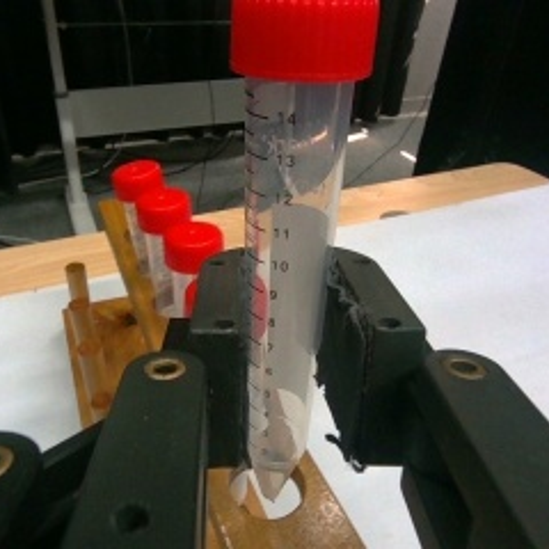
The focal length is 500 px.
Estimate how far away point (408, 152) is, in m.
2.294
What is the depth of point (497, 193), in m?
0.567
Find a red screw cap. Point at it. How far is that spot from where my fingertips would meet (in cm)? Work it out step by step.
Where the fingertips would meet: at (280, 308), depth ≈ 11.4 cm
Red screw cap: at (303, 40), depth ≈ 6.4 cm
Forward = object depth - fingertip depth = 6.4 - 11.4 = -5.0 cm
Right of the fingertips ≈ -0.1 cm
Down from the fingertips ≈ -3.8 cm
Straight-line distance = √(forward² + right² + down²) = √((-5.0)² + (-0.1)² + (-3.8)²) = 6.3 cm
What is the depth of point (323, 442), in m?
0.259
